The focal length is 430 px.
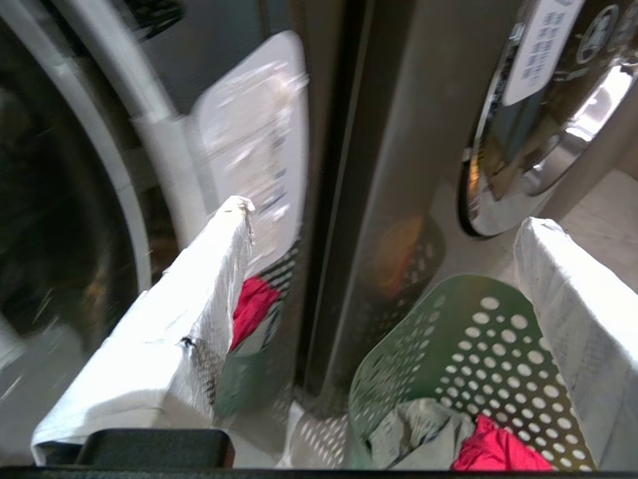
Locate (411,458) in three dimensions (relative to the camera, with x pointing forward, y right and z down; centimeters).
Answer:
(58.9, 12.9, 30.3)

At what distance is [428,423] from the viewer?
62.9 cm

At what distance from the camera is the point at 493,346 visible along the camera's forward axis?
1.671 feet

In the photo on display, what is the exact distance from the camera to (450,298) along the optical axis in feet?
1.677

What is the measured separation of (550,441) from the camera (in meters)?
0.508

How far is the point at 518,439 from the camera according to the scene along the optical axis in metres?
0.538

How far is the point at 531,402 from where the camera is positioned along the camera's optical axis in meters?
0.503

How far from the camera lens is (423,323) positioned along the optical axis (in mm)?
522

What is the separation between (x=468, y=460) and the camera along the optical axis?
53.9 centimetres

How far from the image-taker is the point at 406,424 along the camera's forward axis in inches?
25.18
